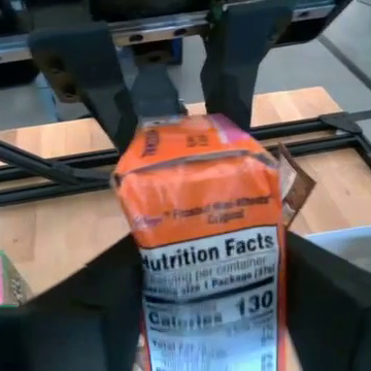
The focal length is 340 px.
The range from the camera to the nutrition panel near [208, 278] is 0.3 feet.
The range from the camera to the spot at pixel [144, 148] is 0.3 feet.
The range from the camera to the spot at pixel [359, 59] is 8.0 feet.
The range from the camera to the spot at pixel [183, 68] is 7.3 feet.
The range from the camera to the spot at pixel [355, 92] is 7.1 feet.
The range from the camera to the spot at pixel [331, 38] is 8.6 feet.
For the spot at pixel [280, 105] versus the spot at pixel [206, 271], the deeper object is the spot at pixel [280, 105].
